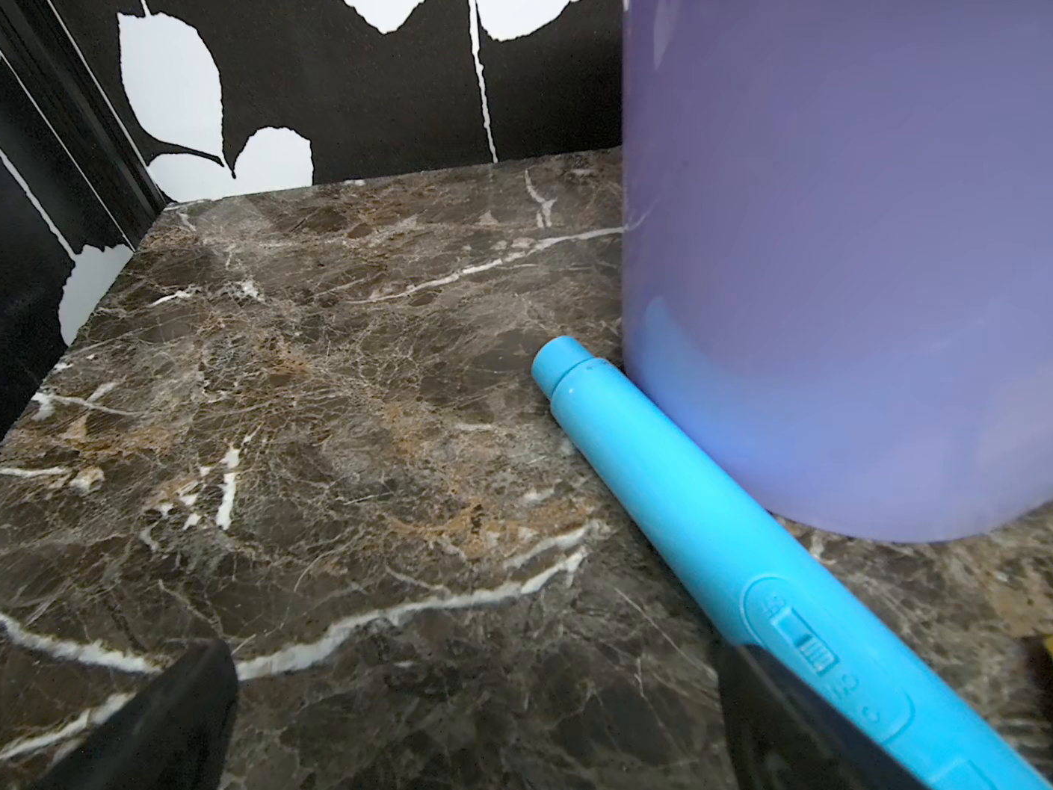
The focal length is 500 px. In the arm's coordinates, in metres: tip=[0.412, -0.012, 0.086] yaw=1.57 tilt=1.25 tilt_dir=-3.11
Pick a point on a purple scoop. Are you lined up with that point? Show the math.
Purple scoop: at (916, 125)
Going straight down, the gripper lands at: (503, 750)
Error right in the image ≈ 0.082 m
Error up in the image ≈ 0.054 m
Image right, in the arm's axes = (cos(yaw), sin(yaw)) = (cos(1.57), sin(1.57)) = (0.001, 1.000)
Image up, in the arm's axes = (-sin(yaw), cos(yaw)) = (-1.000, 0.001)
Move = error right × image right + error up × image up = 0.082 × (0.001, 1.000) + 0.054 × (-1.000, 0.001) = (-0.054, 0.082) m
Target = tip + move = (0.412, -0.012) + (-0.054, 0.082) = (0.358, 0.070) m
Length of the move = √((-0.054)² + 0.082²) = 0.098 m
Lined up (within 0.02 m)? 0.098 ≥ 0.02, so no
